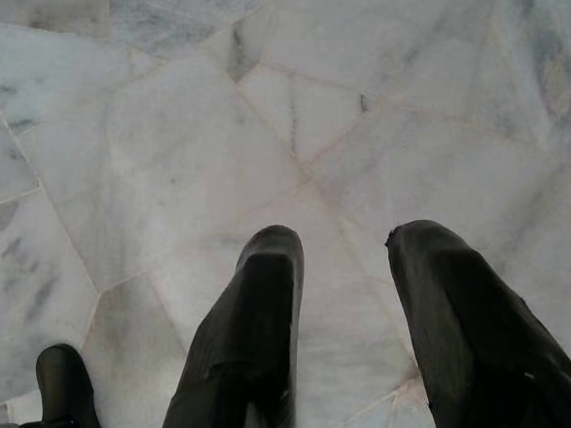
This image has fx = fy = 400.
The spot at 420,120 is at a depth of 70.0 centimetres.
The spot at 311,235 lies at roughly 67.6 centimetres from the camera.
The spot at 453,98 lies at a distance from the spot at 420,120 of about 7.6 centimetres.
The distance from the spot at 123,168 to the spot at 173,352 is 33.1 centimetres.
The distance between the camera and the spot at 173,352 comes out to 65.2 centimetres.
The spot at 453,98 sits 70.5 centimetres from the camera.
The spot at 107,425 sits 63.9 centimetres from the camera.
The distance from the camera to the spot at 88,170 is 69.3 centimetres.
